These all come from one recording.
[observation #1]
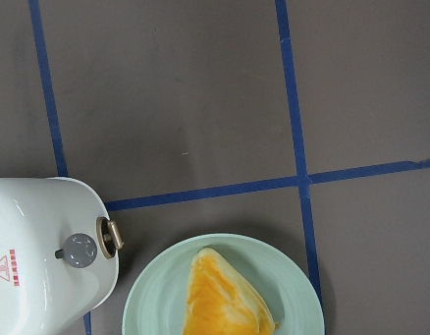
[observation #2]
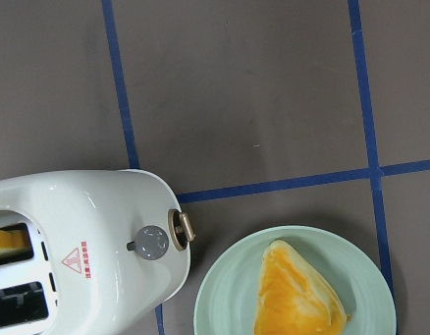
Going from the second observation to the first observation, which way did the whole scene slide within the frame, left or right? left
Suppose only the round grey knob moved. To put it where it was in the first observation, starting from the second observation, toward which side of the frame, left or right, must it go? left
